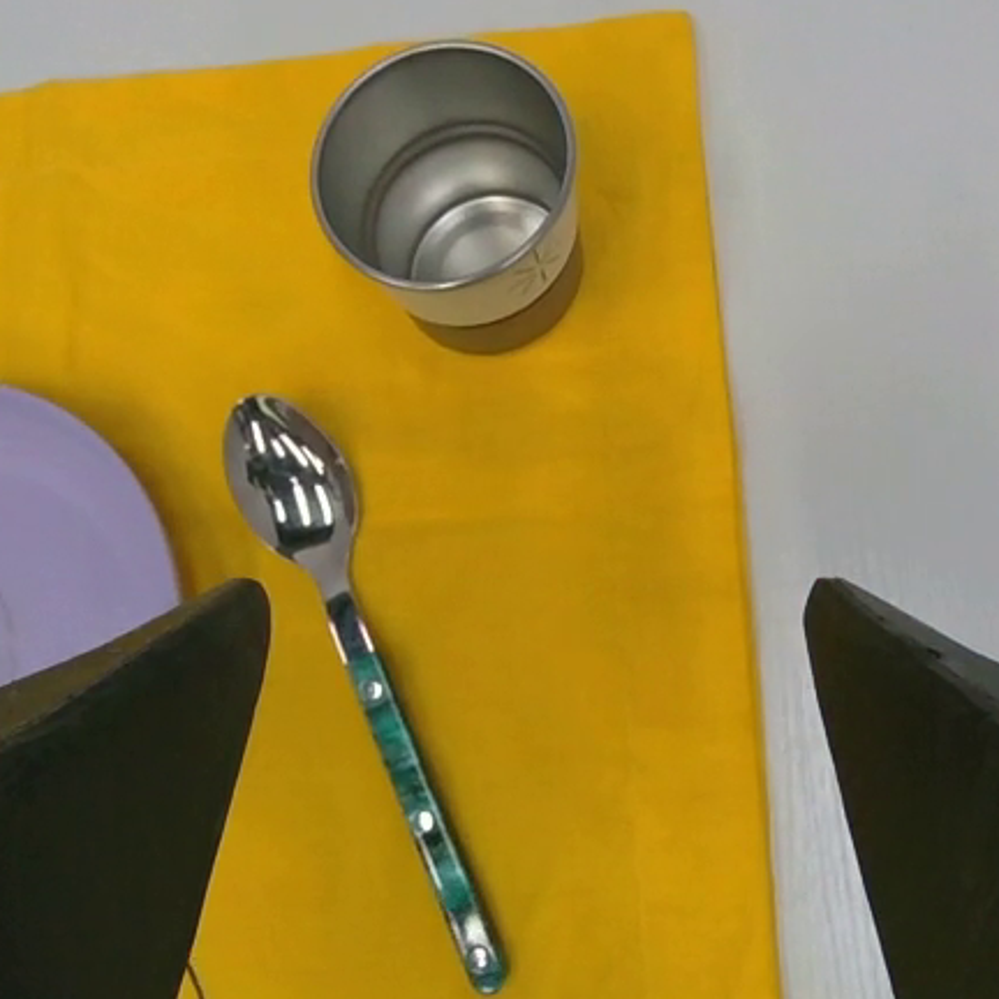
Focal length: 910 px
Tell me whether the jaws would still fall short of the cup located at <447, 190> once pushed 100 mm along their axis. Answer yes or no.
yes
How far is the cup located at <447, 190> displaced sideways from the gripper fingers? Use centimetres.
left: 3.5 cm
